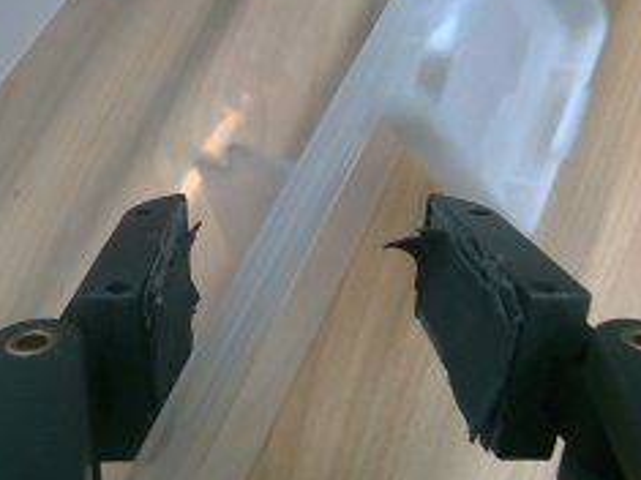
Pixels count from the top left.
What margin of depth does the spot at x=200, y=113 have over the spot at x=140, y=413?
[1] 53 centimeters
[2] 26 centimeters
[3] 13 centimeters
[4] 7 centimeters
[3] 13 centimeters
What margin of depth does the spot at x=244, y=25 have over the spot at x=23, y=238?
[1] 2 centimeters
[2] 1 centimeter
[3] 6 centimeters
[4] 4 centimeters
[4] 4 centimeters
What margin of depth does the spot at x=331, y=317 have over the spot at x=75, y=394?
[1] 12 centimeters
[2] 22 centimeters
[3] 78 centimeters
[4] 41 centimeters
[1] 12 centimeters
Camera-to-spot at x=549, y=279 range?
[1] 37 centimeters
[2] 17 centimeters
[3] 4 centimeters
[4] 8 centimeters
[4] 8 centimeters
